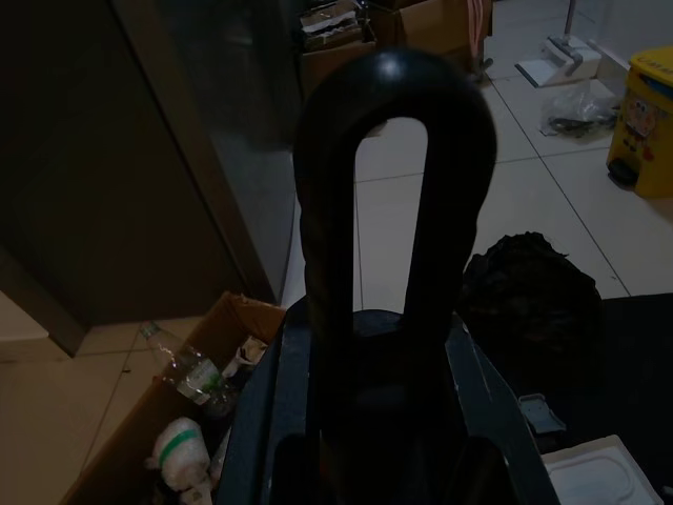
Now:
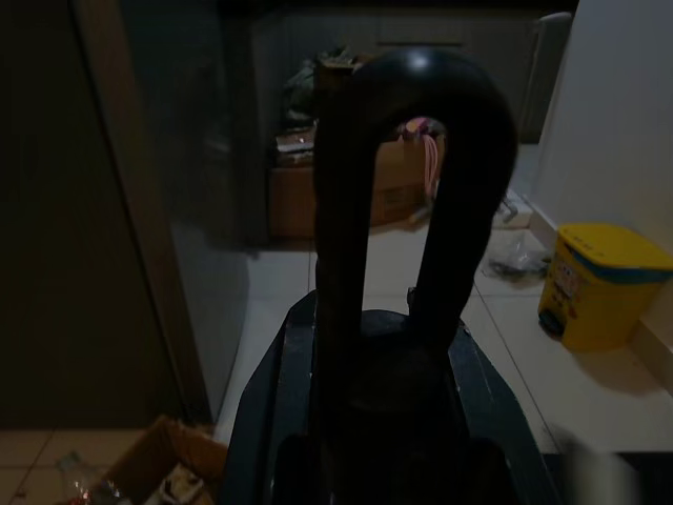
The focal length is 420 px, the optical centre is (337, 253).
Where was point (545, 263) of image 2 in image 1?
[615, 111]
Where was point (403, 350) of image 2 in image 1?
on the gripper
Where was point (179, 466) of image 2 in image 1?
[250, 338]
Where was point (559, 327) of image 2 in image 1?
[632, 175]
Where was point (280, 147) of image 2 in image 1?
[306, 29]
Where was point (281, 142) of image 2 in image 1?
[306, 23]
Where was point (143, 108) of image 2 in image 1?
out of view
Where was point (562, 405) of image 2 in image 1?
[634, 252]
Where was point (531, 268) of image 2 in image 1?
[599, 118]
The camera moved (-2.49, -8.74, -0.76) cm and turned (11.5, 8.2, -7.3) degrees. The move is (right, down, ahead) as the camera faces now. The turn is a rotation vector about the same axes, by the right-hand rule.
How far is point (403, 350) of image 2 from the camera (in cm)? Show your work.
Match in image 1: it moves with the camera, so can't triangulate
Depth by eye ≈ 7.0 cm
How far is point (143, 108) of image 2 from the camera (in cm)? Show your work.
Match in image 1: out of view, so can't triangulate
Depth by eye ≈ 48.7 cm
